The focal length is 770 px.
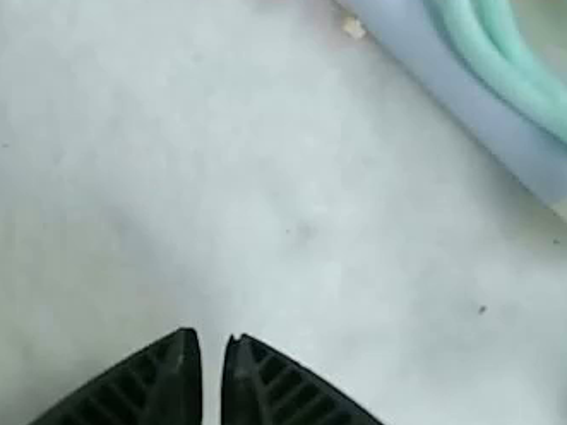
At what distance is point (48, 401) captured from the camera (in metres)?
0.136

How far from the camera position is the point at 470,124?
14.7 centimetres

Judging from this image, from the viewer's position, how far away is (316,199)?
5.80 inches

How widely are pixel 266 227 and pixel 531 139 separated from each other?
0.051 meters

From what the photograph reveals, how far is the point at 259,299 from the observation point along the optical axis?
0.143m

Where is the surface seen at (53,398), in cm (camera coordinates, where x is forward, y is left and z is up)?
(13.6, 4.1, -3.4)

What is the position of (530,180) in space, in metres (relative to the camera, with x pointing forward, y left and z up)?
(0.146, -0.046, 0.006)

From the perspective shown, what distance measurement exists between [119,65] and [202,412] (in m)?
0.066

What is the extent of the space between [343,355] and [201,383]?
3.0 cm

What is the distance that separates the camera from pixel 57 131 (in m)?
0.143

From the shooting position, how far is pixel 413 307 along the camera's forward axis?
0.482ft

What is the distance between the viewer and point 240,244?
14.4 cm

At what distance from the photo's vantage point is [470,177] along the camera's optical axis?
0.152 metres

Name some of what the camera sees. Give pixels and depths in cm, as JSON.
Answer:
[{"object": "pink pen", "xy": [401, 11], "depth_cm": 14.5}]
